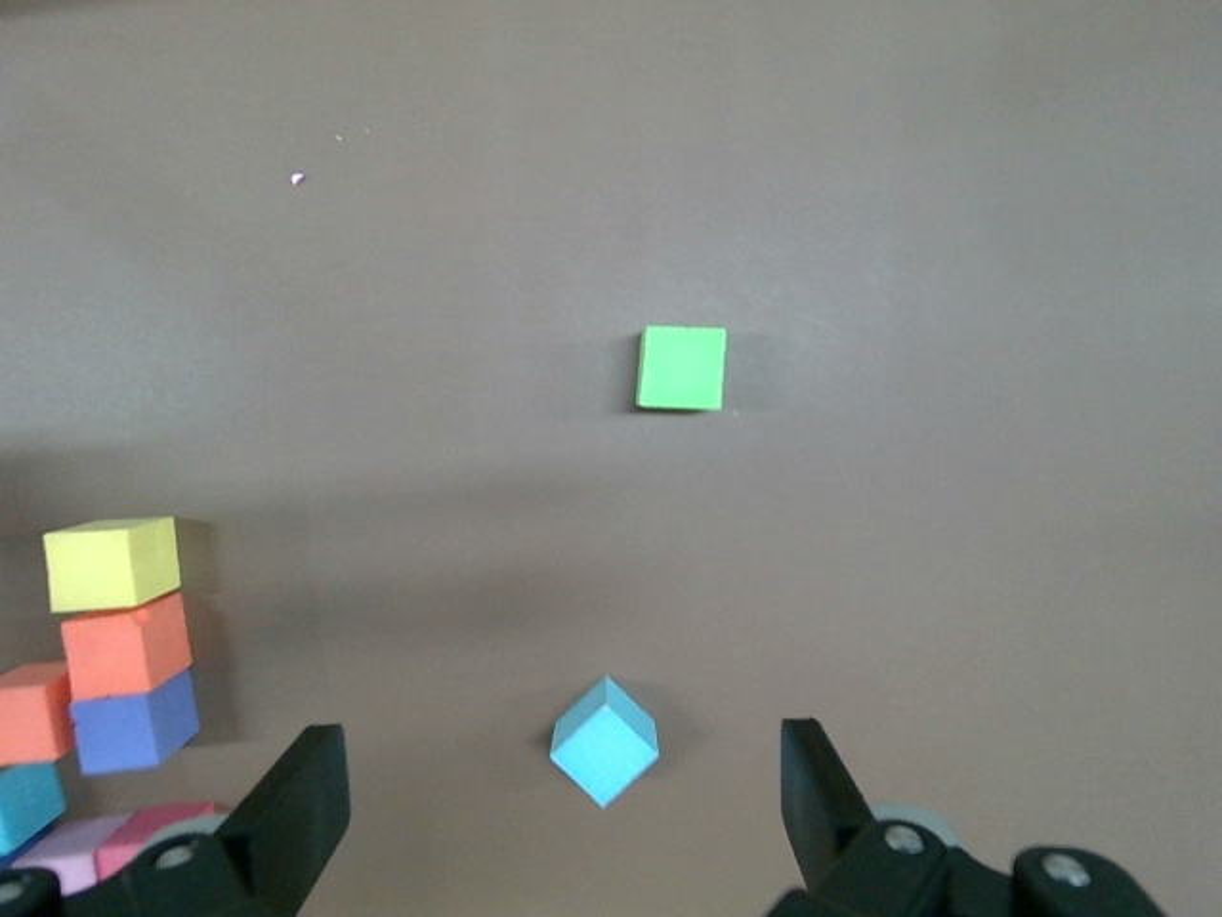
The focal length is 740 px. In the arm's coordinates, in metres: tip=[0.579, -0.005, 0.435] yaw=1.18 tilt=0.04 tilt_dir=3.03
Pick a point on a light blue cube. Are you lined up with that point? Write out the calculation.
Light blue cube: at (604, 744)
Where the gripper would land: (602, 490)
Error right in the picture ≈ 0.000 m
Error up in the picture ≈ -0.189 m
Picture right, in the arm's axes = (cos(yaw), sin(yaw)) = (cos(1.18), sin(1.18)) = (0.381, 0.925)
Picture up, in the arm's axes = (-sin(yaw), cos(yaw)) = (-0.925, 0.381)
Move = error right × picture right + error up × picture up = 0.000 × (0.381, 0.925) + (-0.189) × (-0.925, 0.381) = (0.175, -0.072) m
Goal = tip + move = (0.579, -0.005) + (0.175, -0.072) = (0.754, -0.077) m
Distance to move = √(0.175² + (-0.072)²) = 0.189 m
Lined up (within 0.02 m)? 0.189 ≥ 0.02, so no
